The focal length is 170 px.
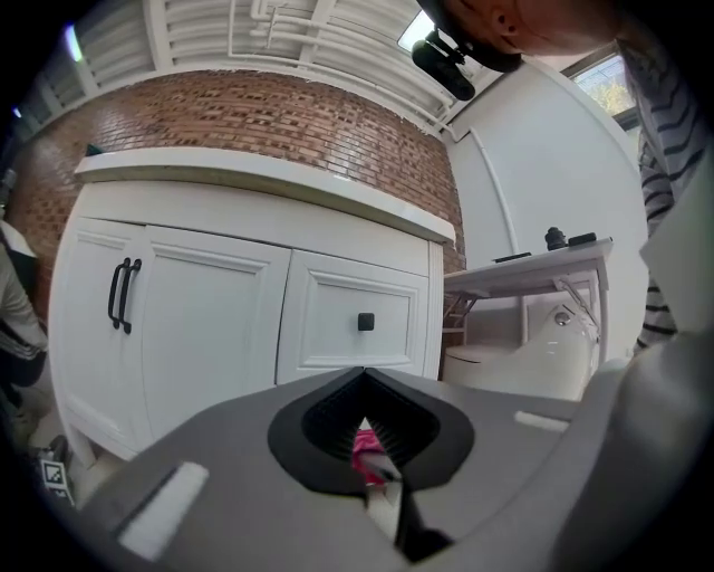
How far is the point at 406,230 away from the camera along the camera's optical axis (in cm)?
35.5

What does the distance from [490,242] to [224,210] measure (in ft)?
4.780

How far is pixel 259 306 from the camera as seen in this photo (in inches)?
9.28

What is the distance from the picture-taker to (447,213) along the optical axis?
3.862 feet

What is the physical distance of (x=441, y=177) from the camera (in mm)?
1236

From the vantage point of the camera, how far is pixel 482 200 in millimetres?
1094

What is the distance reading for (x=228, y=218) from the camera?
22.9cm

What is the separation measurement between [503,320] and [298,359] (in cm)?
118.3

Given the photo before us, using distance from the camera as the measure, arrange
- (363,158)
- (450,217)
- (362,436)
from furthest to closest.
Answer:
(450,217), (363,158), (362,436)

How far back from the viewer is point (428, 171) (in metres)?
1.180

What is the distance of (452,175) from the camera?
131.7cm

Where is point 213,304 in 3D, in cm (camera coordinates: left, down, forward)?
(22.1, 3.0, 21.0)

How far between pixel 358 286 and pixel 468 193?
60.61 inches

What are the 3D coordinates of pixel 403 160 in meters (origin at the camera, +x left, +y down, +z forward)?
(-0.342, -0.944, 1.084)

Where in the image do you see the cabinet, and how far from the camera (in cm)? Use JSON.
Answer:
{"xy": [212, 324], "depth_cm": 20.5}

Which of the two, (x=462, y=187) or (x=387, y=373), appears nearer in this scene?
(x=387, y=373)

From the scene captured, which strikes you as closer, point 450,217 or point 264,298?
point 264,298

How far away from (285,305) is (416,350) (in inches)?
10.80
